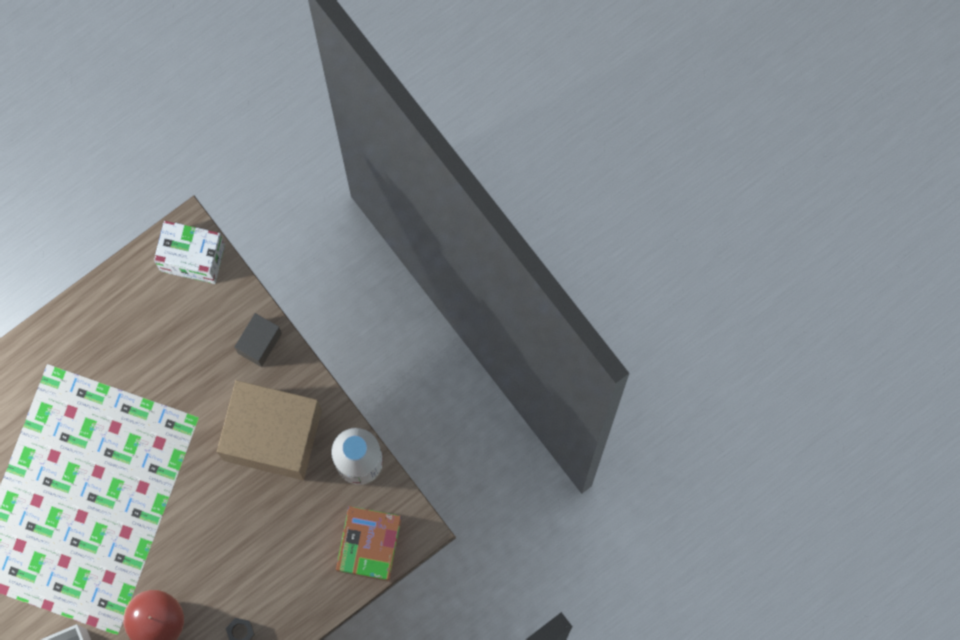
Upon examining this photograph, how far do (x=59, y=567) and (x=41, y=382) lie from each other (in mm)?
242

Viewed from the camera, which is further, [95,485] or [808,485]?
[808,485]

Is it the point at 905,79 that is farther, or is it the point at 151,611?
the point at 905,79

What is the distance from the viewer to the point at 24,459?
352.6 cm

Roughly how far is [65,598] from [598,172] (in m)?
1.204

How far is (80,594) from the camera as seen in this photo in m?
3.495

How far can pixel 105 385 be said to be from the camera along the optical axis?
3543 mm

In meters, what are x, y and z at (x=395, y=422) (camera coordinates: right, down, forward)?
(-0.130, 0.157, 4.198)

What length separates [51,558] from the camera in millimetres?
3504

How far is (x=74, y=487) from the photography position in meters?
3.520

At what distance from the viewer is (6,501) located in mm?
3517

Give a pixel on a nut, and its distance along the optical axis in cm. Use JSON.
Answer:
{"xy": [236, 623], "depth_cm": 347.2}

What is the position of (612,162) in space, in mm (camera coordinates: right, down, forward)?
(207, -246, 4270)

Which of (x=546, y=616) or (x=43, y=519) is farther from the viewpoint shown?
(x=546, y=616)

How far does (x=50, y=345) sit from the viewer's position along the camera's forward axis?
3.553 meters

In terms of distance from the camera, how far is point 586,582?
13.629 ft

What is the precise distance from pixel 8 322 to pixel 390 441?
0.620m

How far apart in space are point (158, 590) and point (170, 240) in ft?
1.463

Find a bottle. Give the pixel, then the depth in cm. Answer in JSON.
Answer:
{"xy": [357, 456], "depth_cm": 338.8}
